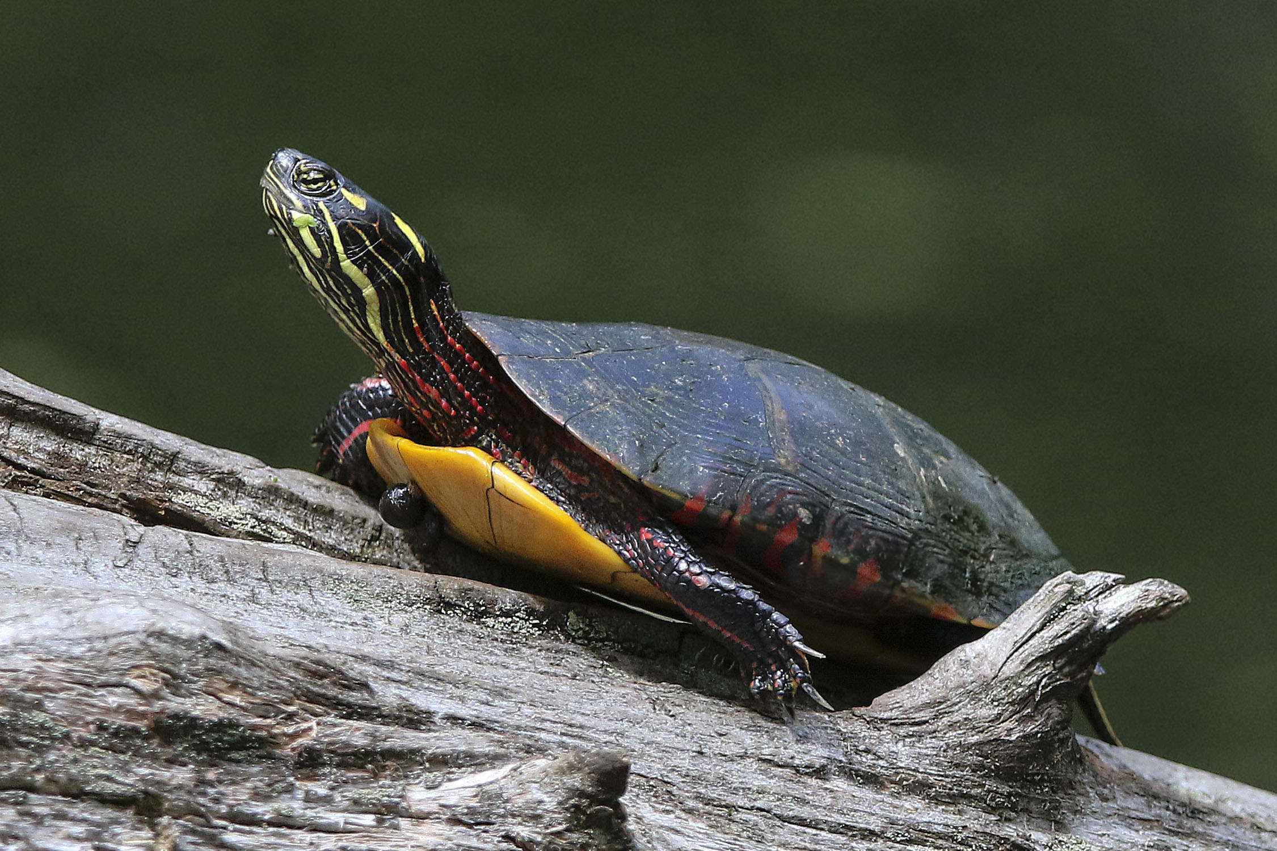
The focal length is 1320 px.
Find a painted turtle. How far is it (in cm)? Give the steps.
Position in the image: (652, 456)
Endpoints: (275, 233), (1015, 603)
Size in the image = √((1015 − 275)² + (603 − 233)²) = 827 px
True size ≈ 16.5 cm
Distance from the camera = focal length × true size ÷ size in the image = 1320 × 16.5 ÷ 827 = 26.3 cm
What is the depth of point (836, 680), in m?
0.276
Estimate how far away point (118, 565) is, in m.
0.228
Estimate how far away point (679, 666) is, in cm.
25.2
